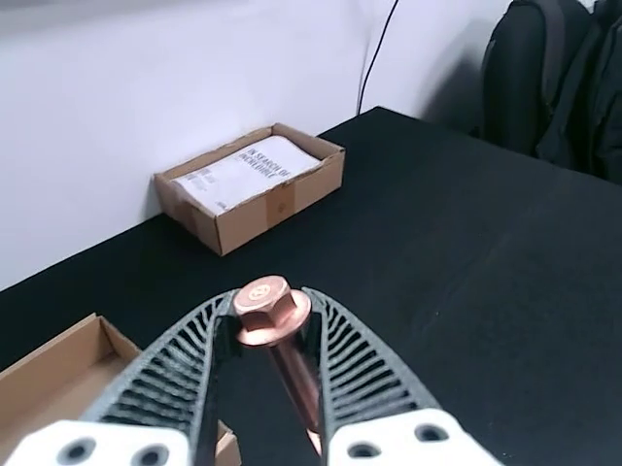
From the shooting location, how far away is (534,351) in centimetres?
36.6

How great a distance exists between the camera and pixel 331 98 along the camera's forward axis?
65.5 cm

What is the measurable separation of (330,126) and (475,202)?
253 mm

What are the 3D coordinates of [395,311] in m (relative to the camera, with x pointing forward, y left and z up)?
(0.395, -0.084, -0.077)

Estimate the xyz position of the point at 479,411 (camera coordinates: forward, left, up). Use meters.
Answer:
(0.323, -0.130, -0.135)

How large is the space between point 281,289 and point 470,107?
103.5 cm

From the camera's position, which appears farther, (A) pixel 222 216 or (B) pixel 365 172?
(B) pixel 365 172

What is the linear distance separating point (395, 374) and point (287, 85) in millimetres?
529

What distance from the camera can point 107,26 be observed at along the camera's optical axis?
1.229ft

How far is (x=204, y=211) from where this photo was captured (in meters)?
0.413

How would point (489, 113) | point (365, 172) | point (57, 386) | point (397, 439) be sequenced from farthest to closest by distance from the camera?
point (489, 113), point (365, 172), point (57, 386), point (397, 439)

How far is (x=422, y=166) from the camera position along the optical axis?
0.599 m

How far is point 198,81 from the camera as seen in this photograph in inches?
18.46

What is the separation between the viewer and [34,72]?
0.349 metres

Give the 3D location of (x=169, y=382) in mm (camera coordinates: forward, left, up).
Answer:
(89, 27, -32)

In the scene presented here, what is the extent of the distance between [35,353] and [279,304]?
253 millimetres

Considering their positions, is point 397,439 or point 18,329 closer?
point 397,439

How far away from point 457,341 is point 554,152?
0.566 meters

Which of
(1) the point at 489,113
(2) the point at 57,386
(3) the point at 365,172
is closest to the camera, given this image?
(2) the point at 57,386

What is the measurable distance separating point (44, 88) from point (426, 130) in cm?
51.8

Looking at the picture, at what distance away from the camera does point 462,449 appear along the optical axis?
2.77 inches

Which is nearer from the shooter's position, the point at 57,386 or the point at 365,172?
the point at 57,386

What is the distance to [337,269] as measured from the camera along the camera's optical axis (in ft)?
1.420
